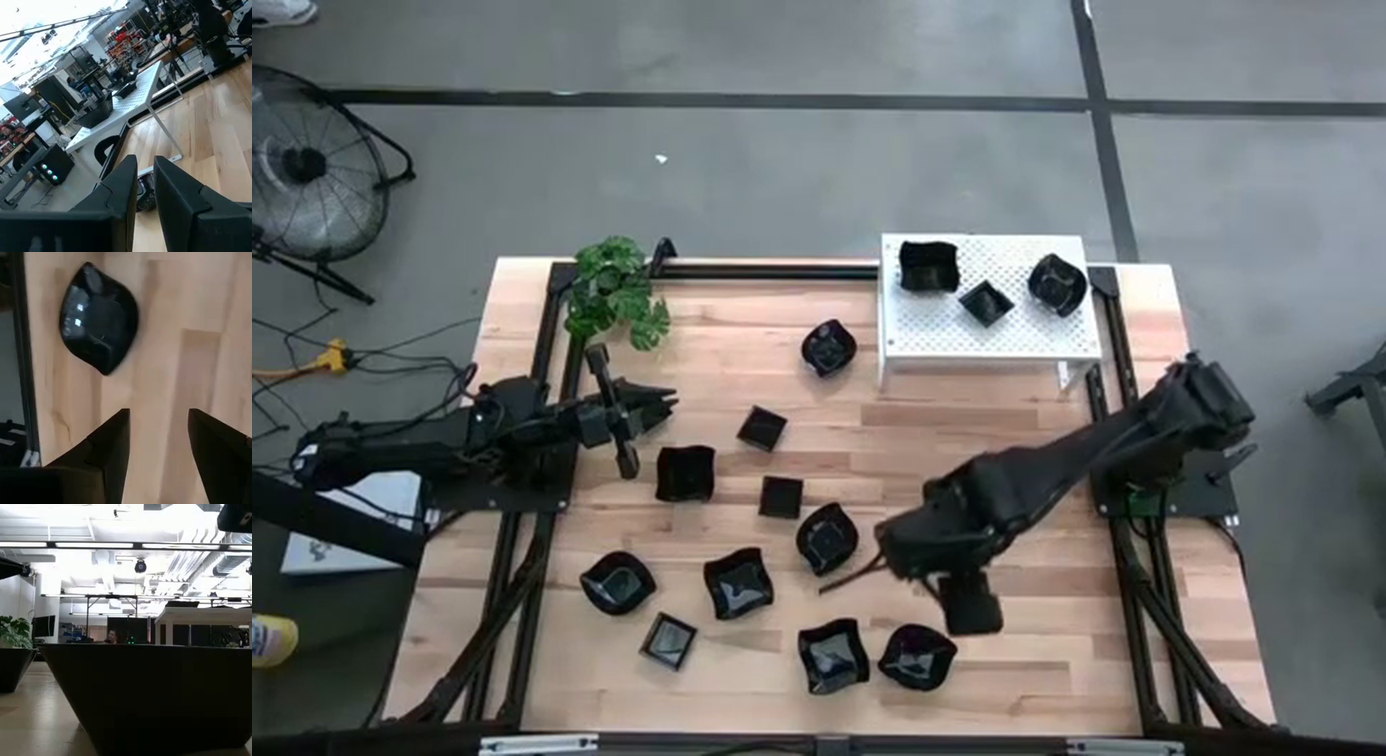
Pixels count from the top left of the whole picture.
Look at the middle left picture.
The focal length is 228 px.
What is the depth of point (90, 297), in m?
0.219
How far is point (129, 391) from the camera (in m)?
0.268
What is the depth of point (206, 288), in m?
0.217
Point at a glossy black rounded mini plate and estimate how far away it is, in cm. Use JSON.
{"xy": [98, 317], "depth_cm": 22.2}
